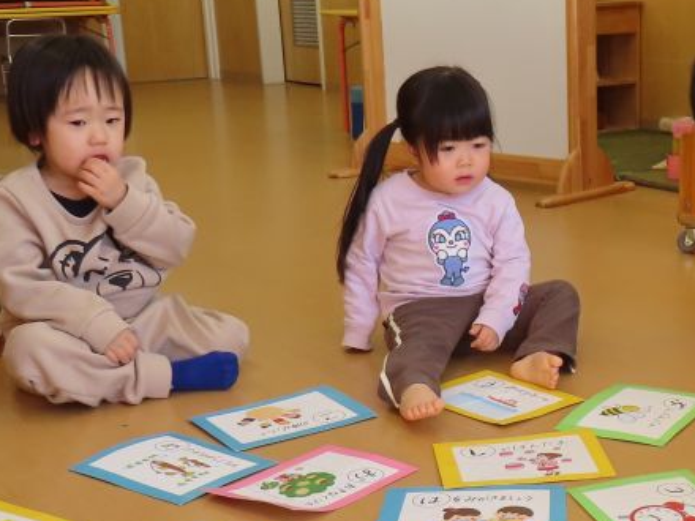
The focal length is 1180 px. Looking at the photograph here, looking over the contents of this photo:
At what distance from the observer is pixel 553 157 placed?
3.83 metres

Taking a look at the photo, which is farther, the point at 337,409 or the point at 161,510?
the point at 337,409

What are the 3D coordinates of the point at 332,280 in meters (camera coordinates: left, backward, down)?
(0.03, -2.89, 0.05)

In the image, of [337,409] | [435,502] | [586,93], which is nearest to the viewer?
[435,502]

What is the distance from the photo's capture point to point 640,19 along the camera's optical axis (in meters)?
4.93

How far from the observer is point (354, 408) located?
2014 mm

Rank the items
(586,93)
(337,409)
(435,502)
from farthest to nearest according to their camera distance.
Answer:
(586,93)
(337,409)
(435,502)

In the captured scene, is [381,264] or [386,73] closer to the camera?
[381,264]

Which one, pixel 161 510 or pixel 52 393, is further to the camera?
pixel 52 393

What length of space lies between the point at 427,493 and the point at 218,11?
7.49 meters

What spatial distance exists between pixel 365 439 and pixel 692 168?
4.63 ft

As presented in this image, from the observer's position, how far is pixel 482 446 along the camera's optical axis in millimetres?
1793

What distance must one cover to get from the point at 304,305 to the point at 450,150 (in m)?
0.68

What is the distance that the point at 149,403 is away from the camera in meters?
2.14

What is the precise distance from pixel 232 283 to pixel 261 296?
0.15 m

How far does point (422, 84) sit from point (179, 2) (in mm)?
6856

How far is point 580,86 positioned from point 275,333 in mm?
1662

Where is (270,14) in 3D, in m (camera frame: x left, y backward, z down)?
(0.49, -8.24, -1.64)

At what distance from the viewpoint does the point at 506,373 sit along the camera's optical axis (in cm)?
216

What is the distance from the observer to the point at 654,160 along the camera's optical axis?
4193 millimetres

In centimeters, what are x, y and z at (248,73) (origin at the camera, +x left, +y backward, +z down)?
(67, -854, -129)

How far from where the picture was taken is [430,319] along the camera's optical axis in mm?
2179

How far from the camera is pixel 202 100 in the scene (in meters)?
7.25
